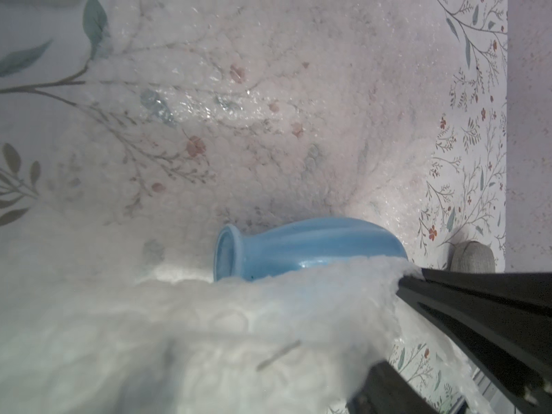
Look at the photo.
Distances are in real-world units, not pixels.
dist the spot at (143, 391) to the spot at (376, 166)	219 mm
the spot at (225, 114) distance from the spot at (70, 131)	76 mm
direct distance the spot at (367, 366)–the spot at (288, 143)	130 mm
